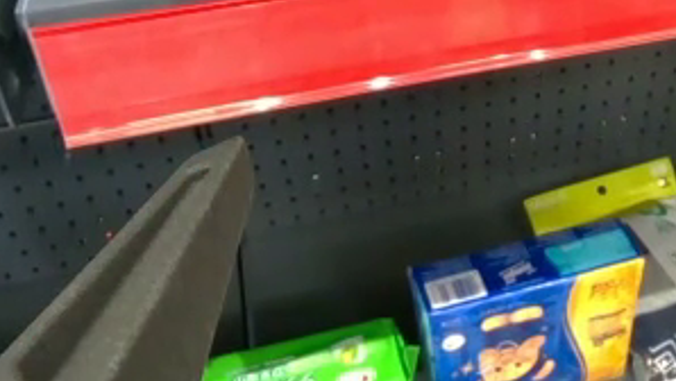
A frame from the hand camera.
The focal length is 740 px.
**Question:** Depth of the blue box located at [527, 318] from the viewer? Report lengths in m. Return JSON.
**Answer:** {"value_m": 0.502}

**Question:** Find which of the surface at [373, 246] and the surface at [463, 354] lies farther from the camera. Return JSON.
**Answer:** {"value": "surface at [373, 246]"}

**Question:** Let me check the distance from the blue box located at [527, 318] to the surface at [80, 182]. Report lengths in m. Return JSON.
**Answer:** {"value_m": 0.367}

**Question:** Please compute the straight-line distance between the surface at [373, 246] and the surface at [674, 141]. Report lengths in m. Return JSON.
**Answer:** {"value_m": 0.316}

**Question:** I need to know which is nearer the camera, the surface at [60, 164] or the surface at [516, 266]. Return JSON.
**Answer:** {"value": "surface at [516, 266]"}

